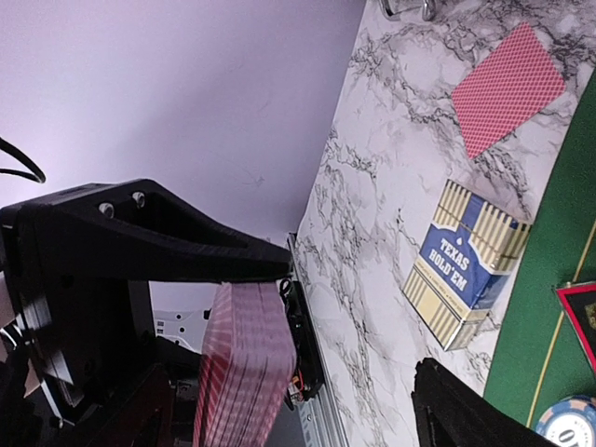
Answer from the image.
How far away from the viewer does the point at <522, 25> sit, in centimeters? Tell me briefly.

Looking through the camera, the point at <522, 25> is about 14.2 centimeters away.

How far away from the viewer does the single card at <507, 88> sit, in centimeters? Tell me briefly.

Looking through the camera, the single card at <507, 88> is about 16.1 centimeters away.

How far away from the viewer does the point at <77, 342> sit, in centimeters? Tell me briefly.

Looking through the camera, the point at <77, 342> is about 9.5 centimeters away.

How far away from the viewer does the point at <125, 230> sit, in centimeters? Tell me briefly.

Looking through the camera, the point at <125, 230> is about 8.5 centimeters away.

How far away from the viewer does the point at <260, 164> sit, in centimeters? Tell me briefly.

Looking through the camera, the point at <260, 164> is about 54.6 centimeters away.

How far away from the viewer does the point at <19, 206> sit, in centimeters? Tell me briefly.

Looking through the camera, the point at <19, 206> is about 7.9 centimeters away.

